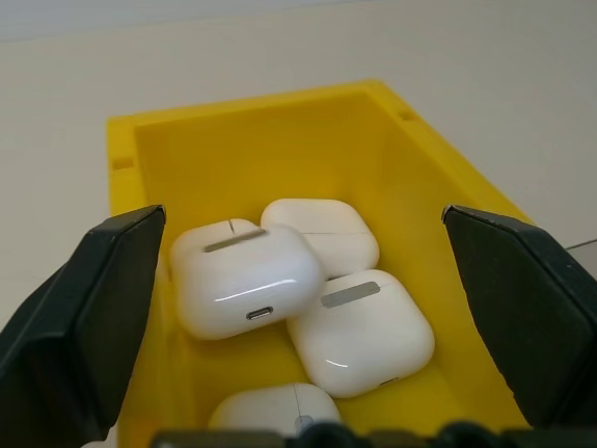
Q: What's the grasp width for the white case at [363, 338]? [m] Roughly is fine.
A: 0.05 metres
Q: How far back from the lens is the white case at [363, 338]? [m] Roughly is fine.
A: 0.15 metres
